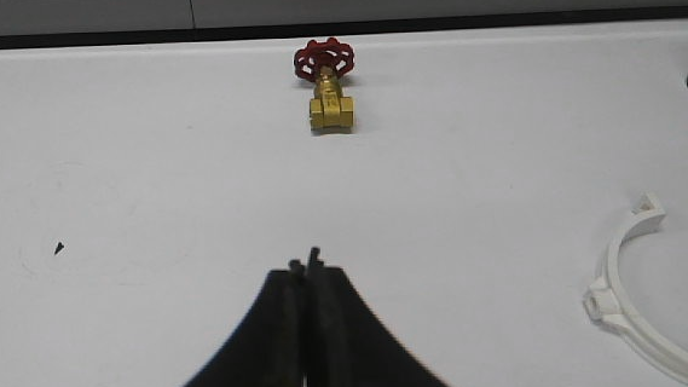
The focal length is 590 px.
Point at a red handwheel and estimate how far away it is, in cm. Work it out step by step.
Position in the image: (334, 53)
Edge pixels: (294, 63), (354, 55)
Size in pixels = √((354 - 294)² + (63 - 55)²) = 61 px
True size ≈ 5.0 cm
Depth = focal length · true size / size in pixels = 590 · 5.0 / 61 = 48.4 cm
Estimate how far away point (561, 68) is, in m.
0.529
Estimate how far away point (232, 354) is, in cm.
8.5
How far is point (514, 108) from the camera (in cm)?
49.5
